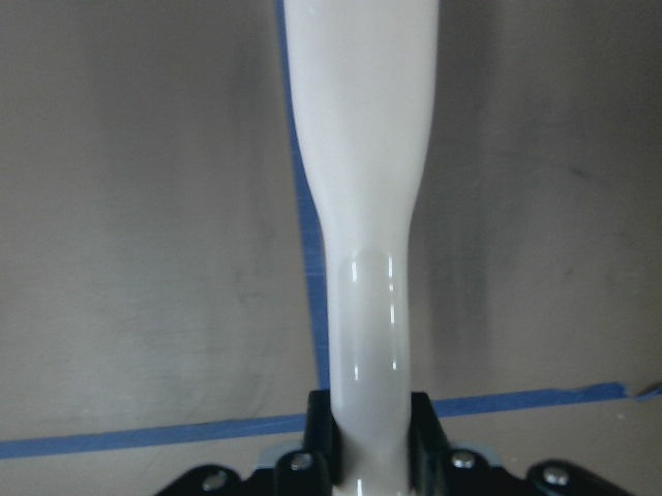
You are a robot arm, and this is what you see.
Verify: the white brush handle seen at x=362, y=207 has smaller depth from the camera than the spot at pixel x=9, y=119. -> yep
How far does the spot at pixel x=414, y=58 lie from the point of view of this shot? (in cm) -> roughly 12.6 centimeters
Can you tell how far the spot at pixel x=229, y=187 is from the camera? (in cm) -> roughly 22.1 centimeters
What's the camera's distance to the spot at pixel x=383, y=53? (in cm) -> roughly 12.4 centimeters
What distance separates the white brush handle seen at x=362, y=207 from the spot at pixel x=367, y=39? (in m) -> roughly 0.043 meters
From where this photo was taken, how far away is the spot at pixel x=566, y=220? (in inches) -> roughly 9.1 inches
